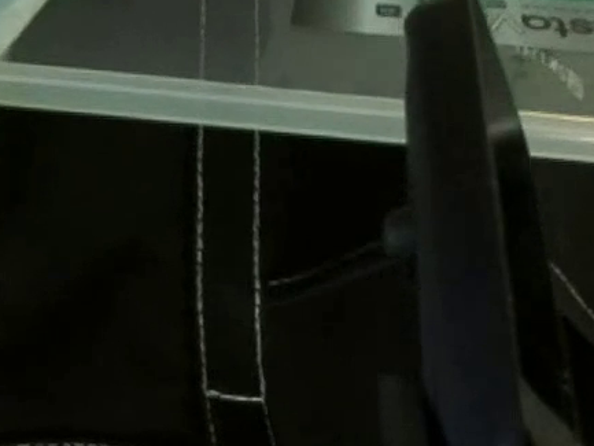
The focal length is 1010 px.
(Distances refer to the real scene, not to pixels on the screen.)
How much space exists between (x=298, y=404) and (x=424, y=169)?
268 mm

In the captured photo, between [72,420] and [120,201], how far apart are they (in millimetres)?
101

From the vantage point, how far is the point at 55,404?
1.179 feet

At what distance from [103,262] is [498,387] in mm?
280

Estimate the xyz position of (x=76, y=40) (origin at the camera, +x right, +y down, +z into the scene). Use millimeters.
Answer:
(-72, -59, 331)

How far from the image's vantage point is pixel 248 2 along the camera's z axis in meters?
0.359

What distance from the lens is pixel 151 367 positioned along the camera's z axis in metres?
0.384

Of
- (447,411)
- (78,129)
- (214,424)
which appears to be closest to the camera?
(447,411)

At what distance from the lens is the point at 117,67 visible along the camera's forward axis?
317mm

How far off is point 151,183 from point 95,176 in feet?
0.077

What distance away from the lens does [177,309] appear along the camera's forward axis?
0.402 m

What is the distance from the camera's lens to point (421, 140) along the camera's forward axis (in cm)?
16.7

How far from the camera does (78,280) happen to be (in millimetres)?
395

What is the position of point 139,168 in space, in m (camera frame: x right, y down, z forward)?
(-0.067, -0.023, 0.426)

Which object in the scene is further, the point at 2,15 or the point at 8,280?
the point at 8,280

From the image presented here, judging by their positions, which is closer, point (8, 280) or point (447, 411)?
point (447, 411)

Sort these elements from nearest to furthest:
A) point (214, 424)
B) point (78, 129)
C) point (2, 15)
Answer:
point (2, 15)
point (214, 424)
point (78, 129)

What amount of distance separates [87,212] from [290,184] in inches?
3.36

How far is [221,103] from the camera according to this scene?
284 millimetres

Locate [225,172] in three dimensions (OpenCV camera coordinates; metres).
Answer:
(-0.030, -0.021, 0.429)

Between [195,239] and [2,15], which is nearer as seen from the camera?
[2,15]

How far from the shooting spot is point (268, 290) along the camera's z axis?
0.414m

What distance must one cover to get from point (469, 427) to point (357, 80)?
18.6cm
